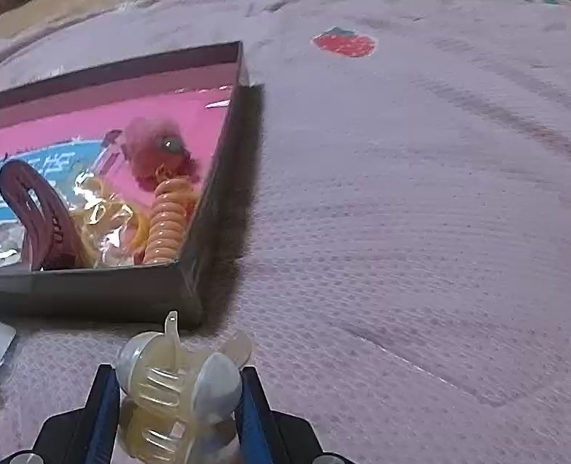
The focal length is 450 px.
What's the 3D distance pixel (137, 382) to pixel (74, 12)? 33.3 in.
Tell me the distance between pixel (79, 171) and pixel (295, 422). 9.7 in.
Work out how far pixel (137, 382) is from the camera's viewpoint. 4.2 in.
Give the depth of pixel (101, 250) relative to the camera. 8.4 in.
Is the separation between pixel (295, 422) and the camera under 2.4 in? No.
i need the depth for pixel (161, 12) 20.4 in.
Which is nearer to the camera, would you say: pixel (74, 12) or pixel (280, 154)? Pixel (280, 154).
